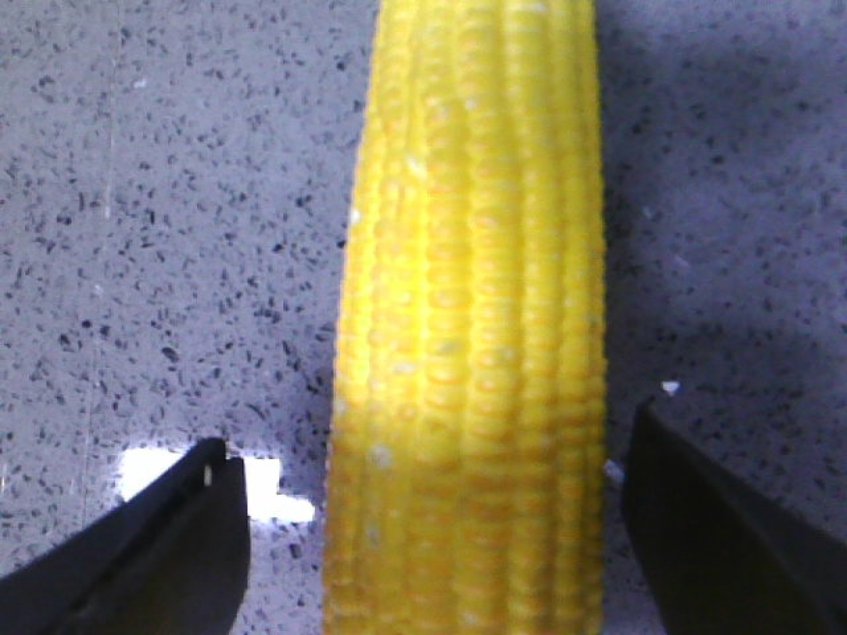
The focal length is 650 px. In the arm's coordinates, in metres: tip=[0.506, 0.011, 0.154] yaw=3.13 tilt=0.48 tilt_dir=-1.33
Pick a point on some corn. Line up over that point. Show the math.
Corn: pixel (470, 331)
Spot straight below the gripper: (435, 481)
Error right in the image ≈ 0.008 m
Error up in the image ≈ 0.025 m
Image right, in the arm's axes = (cos(yaw), sin(yaw)) = (cos(3.13), sin(3.13)) = (-1.000, 0.012)
Image up, in the arm's axes = (-sin(yaw), cos(yaw)) = (-0.012, -1.000)
Move = error right * image right + error up * image up = 0.008 * (-1.000, 0.012) + 0.025 * (-0.012, -1.000) = (-0.008, -0.025) m
New position = tip + move = (0.506, 0.011) + (-0.008, -0.025) = (0.498, -0.014) m
Distance to move = sqrt((-0.008)^2 + (-0.025)^2) = 0.026 m
Lined up already (within 0.02 m)? 0.026 >= 0.02, so no
